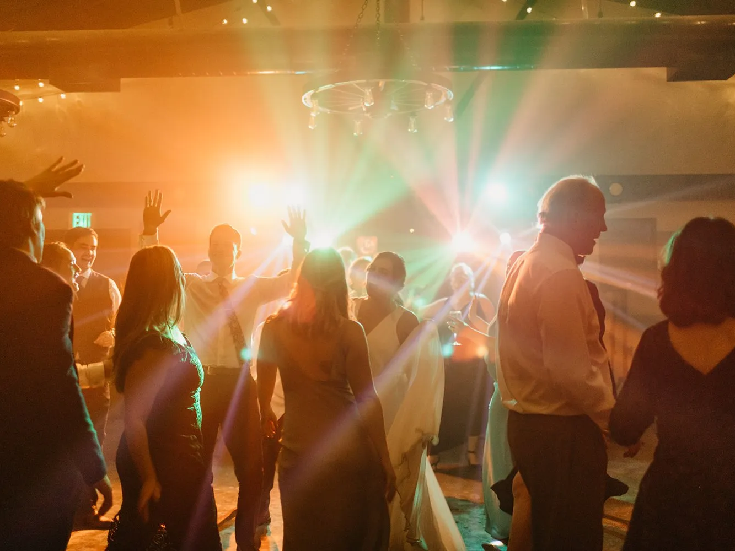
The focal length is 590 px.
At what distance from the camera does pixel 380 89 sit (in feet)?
11.5

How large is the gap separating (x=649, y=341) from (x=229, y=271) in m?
2.37

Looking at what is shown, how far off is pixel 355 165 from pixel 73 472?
656 centimetres

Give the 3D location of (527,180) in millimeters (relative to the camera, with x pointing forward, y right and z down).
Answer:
(7918, 2137, -1273)

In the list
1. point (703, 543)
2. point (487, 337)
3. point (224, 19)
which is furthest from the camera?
point (224, 19)

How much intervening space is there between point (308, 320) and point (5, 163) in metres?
7.76

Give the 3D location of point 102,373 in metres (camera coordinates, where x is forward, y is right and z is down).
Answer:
(3.41, -1.56, 0.58)

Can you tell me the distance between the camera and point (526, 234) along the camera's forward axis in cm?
828

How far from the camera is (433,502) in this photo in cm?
327

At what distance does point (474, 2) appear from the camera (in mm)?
7577

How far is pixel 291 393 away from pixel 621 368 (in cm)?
703

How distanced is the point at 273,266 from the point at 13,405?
6501 millimetres

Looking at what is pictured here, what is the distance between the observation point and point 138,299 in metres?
2.25

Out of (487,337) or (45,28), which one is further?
(45,28)

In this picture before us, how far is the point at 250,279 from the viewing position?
349 cm

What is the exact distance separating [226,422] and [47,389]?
1.55 meters

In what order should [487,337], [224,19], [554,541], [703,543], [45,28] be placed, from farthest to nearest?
[224,19], [45,28], [487,337], [554,541], [703,543]

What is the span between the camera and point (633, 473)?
523 centimetres

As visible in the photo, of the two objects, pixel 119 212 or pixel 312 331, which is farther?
pixel 119 212

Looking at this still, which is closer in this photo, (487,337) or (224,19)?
(487,337)

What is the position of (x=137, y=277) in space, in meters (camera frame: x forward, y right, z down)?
(2.28, -0.91, 0.01)

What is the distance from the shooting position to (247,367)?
338 centimetres

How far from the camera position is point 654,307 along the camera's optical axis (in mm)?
8112
